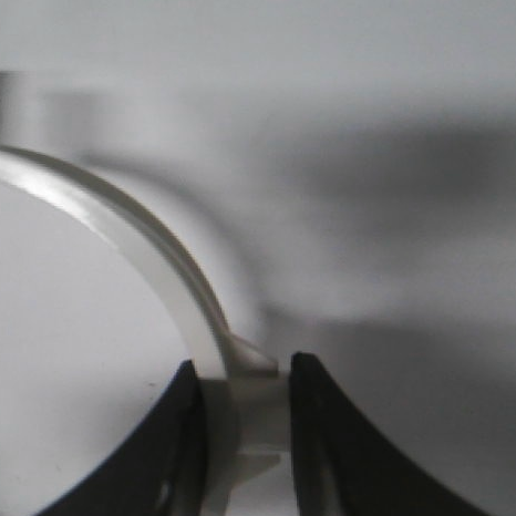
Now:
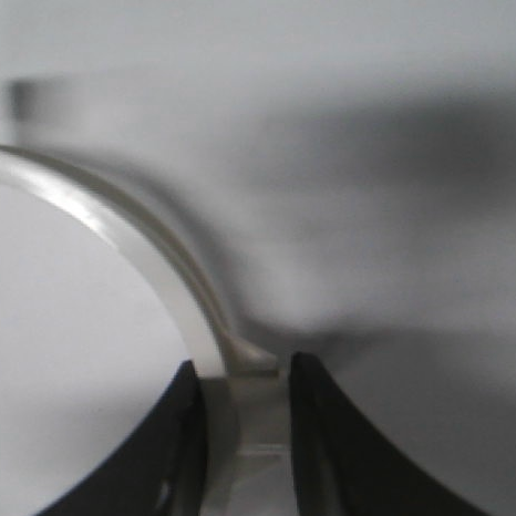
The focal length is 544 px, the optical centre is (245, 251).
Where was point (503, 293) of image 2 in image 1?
[460, 287]
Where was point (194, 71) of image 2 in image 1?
[203, 75]
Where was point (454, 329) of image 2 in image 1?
[416, 316]
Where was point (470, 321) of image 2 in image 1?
[430, 310]
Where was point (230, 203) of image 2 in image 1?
[227, 193]
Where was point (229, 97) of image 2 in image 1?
[232, 100]
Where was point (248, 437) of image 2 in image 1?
moved
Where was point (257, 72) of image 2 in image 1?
[258, 79]
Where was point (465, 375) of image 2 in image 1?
[423, 357]
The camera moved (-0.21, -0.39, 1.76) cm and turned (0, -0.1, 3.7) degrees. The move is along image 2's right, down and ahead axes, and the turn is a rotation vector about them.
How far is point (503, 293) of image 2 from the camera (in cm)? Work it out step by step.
In image 1: (460, 287)
Lens distortion: small
With the camera's turn undone = (460, 287) rotated by (0, 0.1, -3.7) degrees = (463, 273)
Disparity in x = 463 - 503 = -40 px
Pixels from centre = 463 - 245 = 218 px
Depth = (focal length × move right - pixels from centre × move ahead) / disparity = (544 × (-0.21) - 218 × 1.76) / (-40) = (-114.24 - 383.68) / (-40) = -497.92 / (-40) = 12.4 cm
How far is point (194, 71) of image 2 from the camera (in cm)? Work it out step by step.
In image 1: (203, 75)
Lens distortion: small
With the camera's turn undone = (203, 75) rotated by (0, 0.1, -3.7) degrees = (193, 78)
Disparity in y = 78 - 71 = 7 px, too small to triangulate
Depth by eye ≈ 12.7 cm
